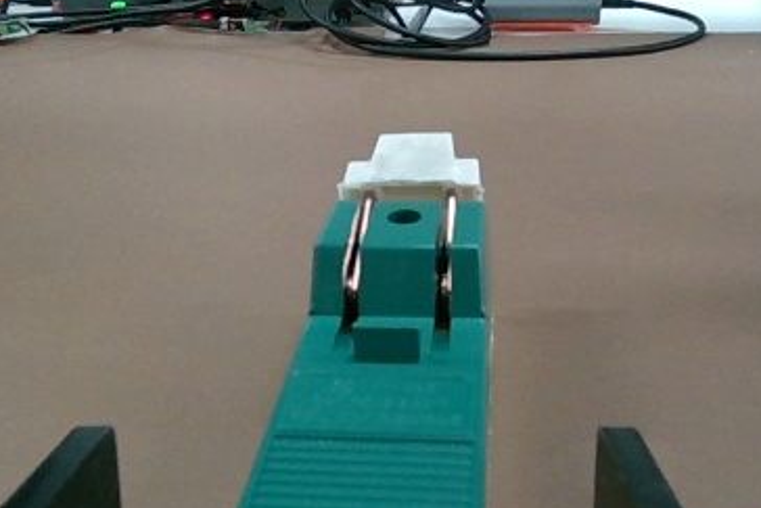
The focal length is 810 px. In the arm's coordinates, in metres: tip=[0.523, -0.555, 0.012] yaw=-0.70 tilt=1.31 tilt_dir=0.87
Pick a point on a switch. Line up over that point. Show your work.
Switch: at (371, 446)
Spot straight below the gripper: (373, 482)
Offset right in the image ≈ 0.001 m
Offset up in the image ≈ -0.006 m (measured in the arm's xy plane; from this camera angle, the point appears above the landing spot)
Image right, in the arm's axes = (cos(yaw), sin(yaw)) = (cos(-0.70), sin(-0.70)) = (0.765, -0.644)
Image up, in the arm's axes = (-sin(yaw), cos(yaw)) = (0.644, 0.765)
Move = offset right × image right + offset up × image up = 0.001 × (0.765, -0.644) + (-0.006) × (0.644, 0.765) = (-0.003, -0.005) m
New position = tip + move = (0.523, -0.555) + (-0.003, -0.005) = (0.520, -0.560) m
Distance to move = √((-0.003)² + (-0.005)²) = 0.006 m
Lined up already (within 0.02 m)? 0.006 < 0.02, so yes
